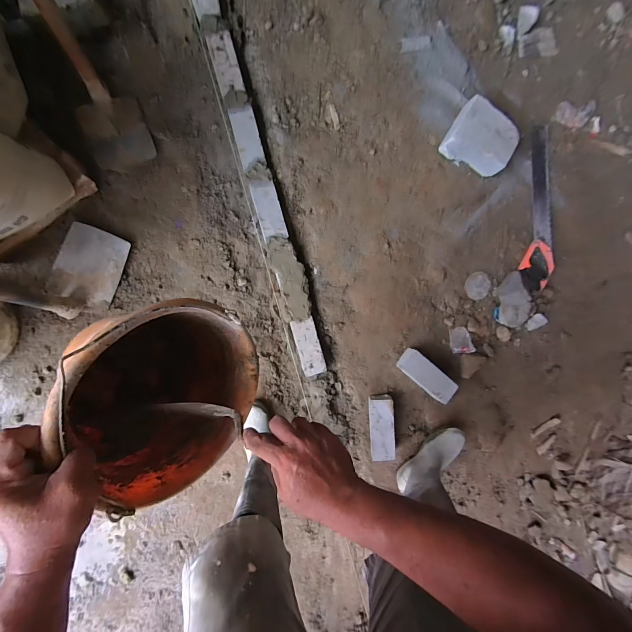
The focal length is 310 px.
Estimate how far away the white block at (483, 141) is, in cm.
97.7
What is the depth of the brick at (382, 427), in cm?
101.8
